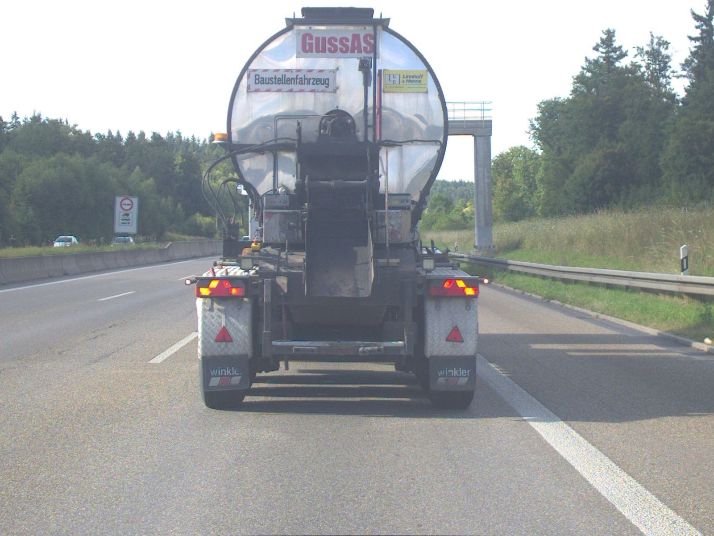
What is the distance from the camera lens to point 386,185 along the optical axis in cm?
1342

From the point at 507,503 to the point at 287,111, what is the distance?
5.66 m

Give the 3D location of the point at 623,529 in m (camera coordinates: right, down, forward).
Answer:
(1.42, 1.38, 8.15)

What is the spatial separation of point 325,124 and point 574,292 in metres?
24.4

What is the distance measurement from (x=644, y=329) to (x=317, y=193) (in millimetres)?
13826

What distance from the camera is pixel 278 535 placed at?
25.7 ft

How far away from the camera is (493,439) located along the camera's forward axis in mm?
11856

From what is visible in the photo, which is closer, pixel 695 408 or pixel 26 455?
pixel 26 455

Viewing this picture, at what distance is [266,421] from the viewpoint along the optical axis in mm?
12870

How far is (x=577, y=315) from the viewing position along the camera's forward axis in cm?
3020

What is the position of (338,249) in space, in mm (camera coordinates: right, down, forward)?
(-157, -165, 13398)

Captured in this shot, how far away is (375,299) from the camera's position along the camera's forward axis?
12924 mm

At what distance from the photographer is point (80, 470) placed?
1011cm

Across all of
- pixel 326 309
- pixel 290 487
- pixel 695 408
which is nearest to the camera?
pixel 290 487

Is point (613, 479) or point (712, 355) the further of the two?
point (712, 355)

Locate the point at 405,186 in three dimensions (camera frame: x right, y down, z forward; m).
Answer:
(0.45, -0.74, 13.96)

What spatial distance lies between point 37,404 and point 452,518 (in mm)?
6567

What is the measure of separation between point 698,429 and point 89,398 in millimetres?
5734

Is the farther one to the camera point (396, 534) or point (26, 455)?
point (26, 455)

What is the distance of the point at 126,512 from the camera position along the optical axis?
338 inches

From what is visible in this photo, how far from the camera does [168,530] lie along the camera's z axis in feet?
26.4

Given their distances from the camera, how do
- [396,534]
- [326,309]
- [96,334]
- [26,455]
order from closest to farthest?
[396,534] < [26,455] < [326,309] < [96,334]

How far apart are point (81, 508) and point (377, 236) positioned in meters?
5.39
